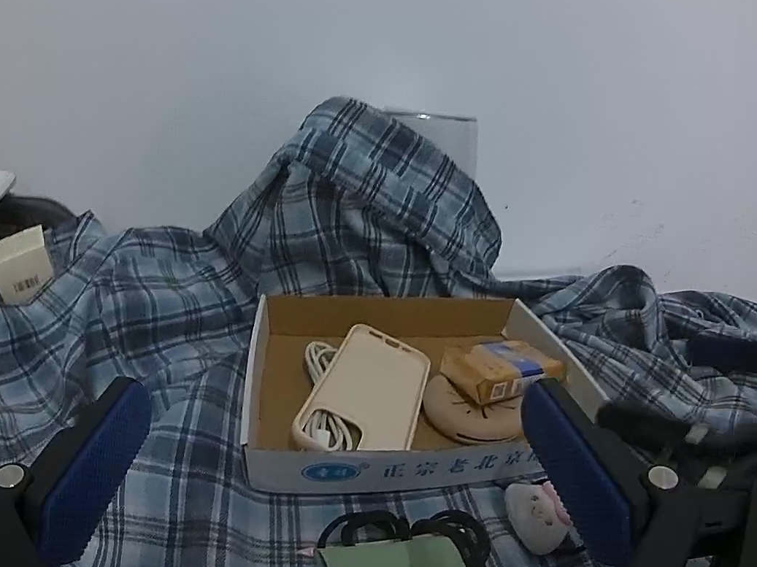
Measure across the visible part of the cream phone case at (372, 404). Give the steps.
Actual size ~ 7.4 cm
Endpoints: (320, 379), (415, 426)
Size in the image = sqrt((415 - 320)**2 + (426 - 379)**2) = 106 px
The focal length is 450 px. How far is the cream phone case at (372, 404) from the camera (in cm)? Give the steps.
Depth = focal length * actual size / size in the image = 450 * 7.4 / 106 = 31.4 cm
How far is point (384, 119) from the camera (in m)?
0.378
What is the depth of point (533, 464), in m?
0.239
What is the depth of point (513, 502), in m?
0.204
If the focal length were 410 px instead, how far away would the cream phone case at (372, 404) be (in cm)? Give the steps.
Depth = focal length * actual size / size in the image = 410 * 7.4 / 106 = 28.6 cm
